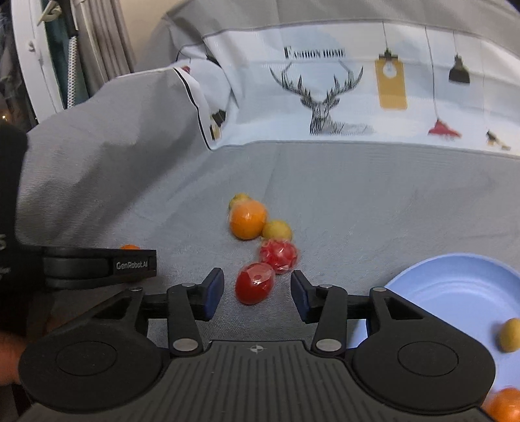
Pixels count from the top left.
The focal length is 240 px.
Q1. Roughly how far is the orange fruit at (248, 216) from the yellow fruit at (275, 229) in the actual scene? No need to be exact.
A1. About 3cm.

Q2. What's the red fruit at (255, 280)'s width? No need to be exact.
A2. About 3cm.

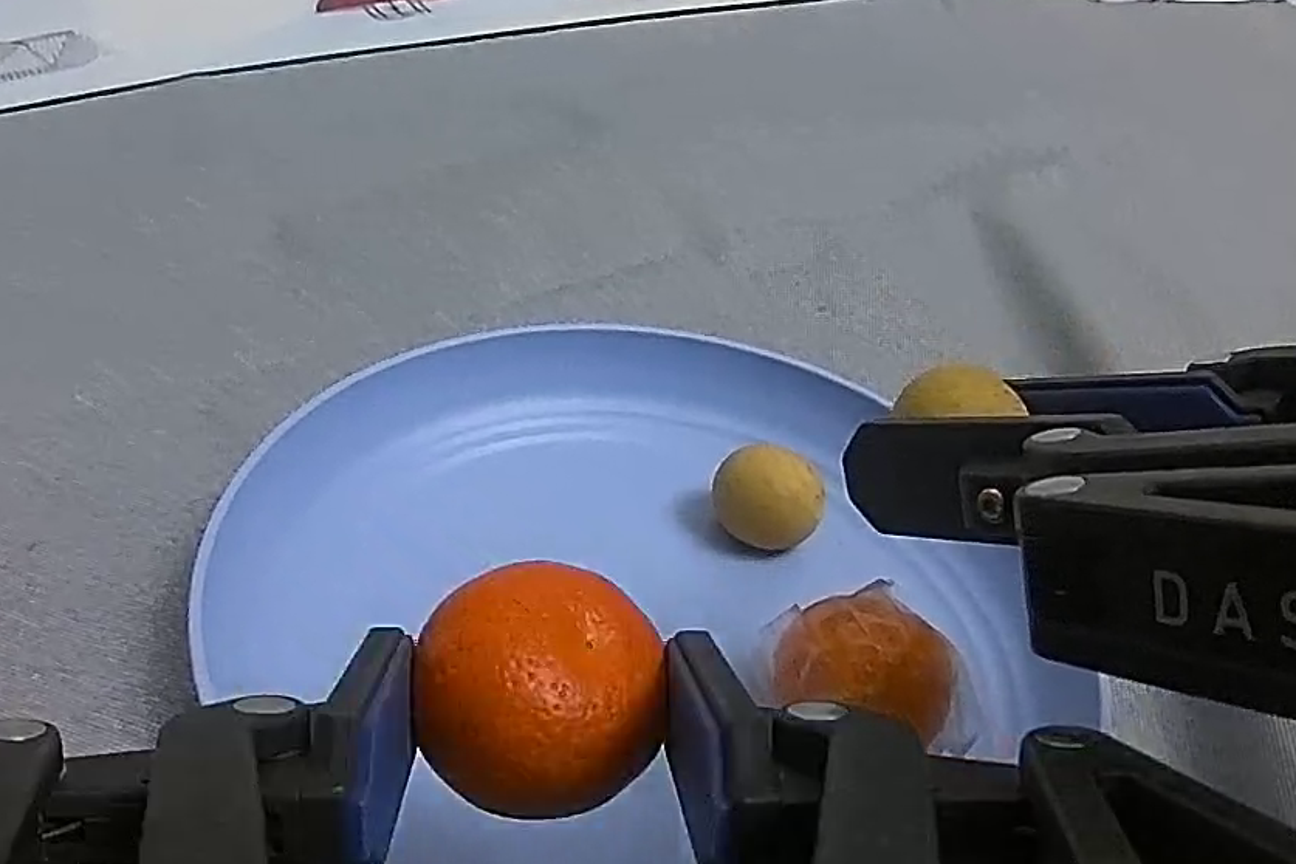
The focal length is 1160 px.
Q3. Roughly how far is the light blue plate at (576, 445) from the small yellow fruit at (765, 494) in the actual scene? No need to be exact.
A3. About 6cm.

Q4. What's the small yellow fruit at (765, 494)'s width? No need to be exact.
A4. About 3cm.

